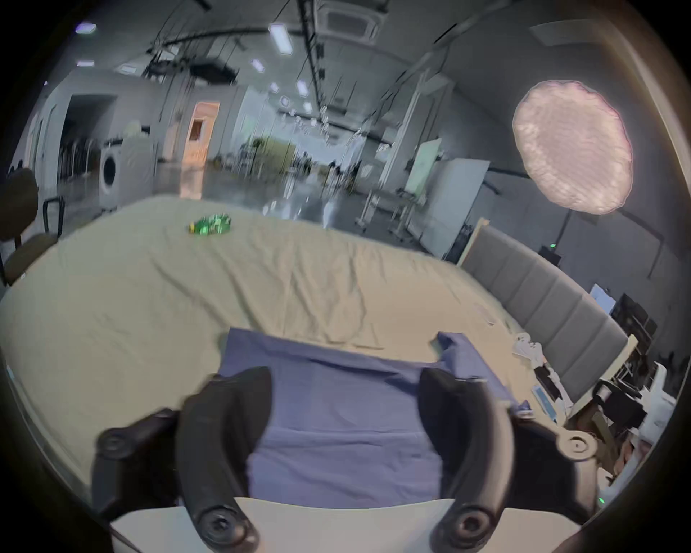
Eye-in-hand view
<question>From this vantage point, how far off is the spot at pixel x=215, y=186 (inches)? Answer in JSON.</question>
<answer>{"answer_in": 126.6}</answer>
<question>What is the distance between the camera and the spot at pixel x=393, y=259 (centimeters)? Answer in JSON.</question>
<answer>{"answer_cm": 93.4}</answer>
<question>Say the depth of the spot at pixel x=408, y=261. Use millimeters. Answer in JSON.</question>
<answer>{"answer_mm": 998}</answer>
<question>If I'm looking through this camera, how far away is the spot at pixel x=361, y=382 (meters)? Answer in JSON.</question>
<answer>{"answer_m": 0.324}</answer>
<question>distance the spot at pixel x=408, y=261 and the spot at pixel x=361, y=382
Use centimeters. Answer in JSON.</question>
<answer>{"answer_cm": 77.8}</answer>
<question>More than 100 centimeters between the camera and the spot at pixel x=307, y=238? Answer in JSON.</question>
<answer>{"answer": false}</answer>
